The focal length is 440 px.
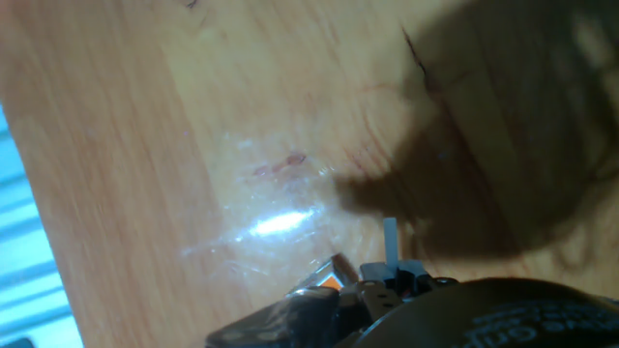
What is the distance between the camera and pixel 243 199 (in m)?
0.408

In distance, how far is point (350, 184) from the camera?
0.405 metres

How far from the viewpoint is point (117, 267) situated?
0.413 m

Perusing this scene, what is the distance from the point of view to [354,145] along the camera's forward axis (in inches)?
15.89

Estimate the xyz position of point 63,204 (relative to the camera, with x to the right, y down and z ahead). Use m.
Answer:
(-0.238, 0.026, 0.414)

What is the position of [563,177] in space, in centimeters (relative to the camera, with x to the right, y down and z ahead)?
(22.4, 0.0, 39.9)

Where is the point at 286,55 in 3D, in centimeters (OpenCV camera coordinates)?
(-2.7, -11.2, 40.4)

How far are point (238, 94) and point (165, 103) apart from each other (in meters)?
0.069

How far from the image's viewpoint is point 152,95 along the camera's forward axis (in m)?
0.410

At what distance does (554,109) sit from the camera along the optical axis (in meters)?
0.397

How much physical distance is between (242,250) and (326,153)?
0.120 metres

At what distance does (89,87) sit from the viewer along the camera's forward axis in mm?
412

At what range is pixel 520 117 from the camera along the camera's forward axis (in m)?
0.399

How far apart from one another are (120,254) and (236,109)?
0.175 meters

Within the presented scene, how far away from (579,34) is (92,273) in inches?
19.65

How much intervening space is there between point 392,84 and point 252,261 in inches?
8.21

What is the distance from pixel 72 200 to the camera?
41.4cm

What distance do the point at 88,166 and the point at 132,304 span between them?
0.135 metres
